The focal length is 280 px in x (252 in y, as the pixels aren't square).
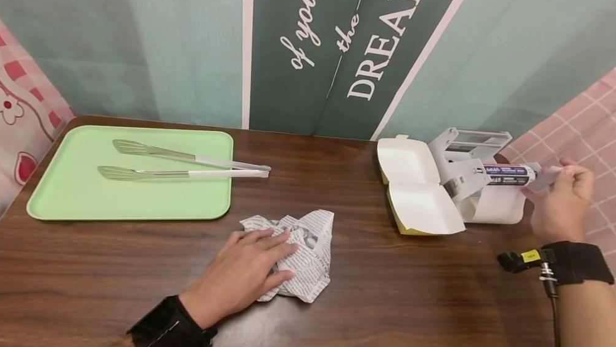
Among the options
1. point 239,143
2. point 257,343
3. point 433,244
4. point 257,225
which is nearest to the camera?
point 257,343

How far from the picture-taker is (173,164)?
50.6cm

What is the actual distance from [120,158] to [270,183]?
276mm

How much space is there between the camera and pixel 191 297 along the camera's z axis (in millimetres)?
315

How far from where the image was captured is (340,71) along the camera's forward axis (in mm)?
517

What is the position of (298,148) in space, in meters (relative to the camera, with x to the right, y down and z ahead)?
(-0.023, -0.063, 0.639)

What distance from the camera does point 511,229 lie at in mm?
609

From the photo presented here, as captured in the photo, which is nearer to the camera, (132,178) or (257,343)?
(257,343)

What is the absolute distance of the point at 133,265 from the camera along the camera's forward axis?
40.7cm

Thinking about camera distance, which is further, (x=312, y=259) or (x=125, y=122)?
(x=125, y=122)

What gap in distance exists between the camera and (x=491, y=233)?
587 mm

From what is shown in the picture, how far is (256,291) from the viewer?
35.1 centimetres

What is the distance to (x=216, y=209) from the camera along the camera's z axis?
0.478m

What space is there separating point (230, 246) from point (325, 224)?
16.7cm

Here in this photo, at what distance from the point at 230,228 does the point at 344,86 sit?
363 millimetres

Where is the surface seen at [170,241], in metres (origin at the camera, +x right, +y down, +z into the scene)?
(-0.220, 0.121, 0.442)

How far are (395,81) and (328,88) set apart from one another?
0.127m

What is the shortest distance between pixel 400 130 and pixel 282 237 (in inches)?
15.82

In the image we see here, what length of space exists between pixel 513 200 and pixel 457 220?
0.379 ft

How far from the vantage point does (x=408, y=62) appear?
51.4 centimetres

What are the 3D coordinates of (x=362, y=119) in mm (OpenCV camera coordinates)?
(118, -130, 629)

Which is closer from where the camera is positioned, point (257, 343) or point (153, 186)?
point (257, 343)

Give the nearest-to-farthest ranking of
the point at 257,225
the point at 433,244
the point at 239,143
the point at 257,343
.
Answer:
the point at 257,343
the point at 257,225
the point at 433,244
the point at 239,143
